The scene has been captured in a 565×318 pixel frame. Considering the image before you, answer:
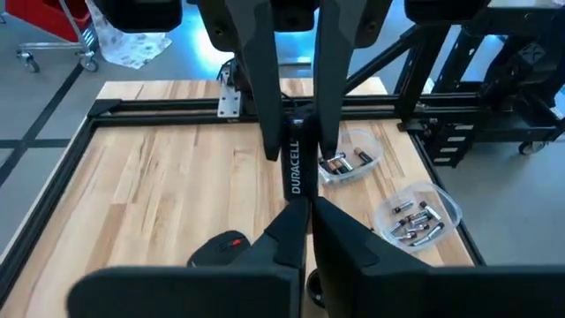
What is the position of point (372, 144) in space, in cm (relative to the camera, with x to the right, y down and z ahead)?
(21.2, -4.3, 68.7)

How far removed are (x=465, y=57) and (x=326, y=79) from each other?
152.3 centimetres

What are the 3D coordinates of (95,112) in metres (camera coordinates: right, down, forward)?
(-0.461, -0.121, 0.693)

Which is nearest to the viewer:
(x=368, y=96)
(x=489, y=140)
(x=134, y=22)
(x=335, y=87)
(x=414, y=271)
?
(x=414, y=271)

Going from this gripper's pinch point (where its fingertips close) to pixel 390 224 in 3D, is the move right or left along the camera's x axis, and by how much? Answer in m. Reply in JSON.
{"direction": "right", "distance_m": 0.188}

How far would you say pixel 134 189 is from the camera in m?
0.572

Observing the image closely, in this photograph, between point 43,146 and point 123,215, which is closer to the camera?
point 123,215

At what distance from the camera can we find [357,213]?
55.6 centimetres

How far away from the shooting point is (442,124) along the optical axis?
78.1 centimetres

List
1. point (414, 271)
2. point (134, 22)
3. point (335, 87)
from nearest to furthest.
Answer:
point (414, 271) → point (335, 87) → point (134, 22)

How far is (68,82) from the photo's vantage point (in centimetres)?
221.3

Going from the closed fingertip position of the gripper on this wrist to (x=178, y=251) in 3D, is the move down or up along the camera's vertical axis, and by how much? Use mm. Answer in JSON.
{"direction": "down", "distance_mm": 133}

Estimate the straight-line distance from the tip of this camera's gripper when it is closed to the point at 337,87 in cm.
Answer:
5.1

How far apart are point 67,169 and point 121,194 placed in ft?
0.458

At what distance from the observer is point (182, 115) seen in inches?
27.96

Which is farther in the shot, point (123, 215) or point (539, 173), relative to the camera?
point (539, 173)

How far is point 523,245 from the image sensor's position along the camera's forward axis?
145.7 centimetres

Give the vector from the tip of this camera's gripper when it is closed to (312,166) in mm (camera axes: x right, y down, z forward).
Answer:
(2, -17, 9)

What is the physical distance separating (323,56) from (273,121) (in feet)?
0.111

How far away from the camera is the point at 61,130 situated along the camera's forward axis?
1.808 meters

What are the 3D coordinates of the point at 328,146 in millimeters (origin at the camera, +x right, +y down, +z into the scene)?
(18, -6, 114)

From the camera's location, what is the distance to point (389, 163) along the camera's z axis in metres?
0.650

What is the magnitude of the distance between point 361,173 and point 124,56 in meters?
2.592

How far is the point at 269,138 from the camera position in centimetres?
11.6

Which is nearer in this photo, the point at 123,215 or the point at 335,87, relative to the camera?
the point at 335,87

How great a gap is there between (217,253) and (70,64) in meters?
2.768

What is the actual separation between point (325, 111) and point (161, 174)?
0.560 meters
